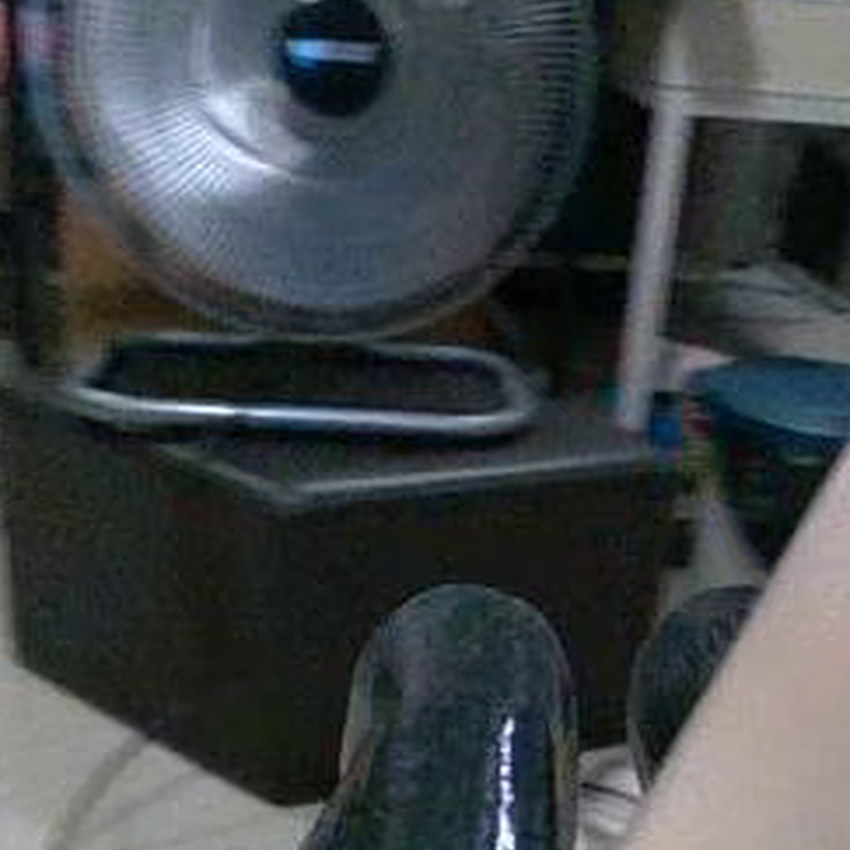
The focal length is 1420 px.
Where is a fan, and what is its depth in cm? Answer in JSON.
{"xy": [309, 22], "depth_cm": 102.6}
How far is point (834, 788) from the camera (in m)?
0.065
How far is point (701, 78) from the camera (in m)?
1.283
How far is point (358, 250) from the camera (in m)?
1.091
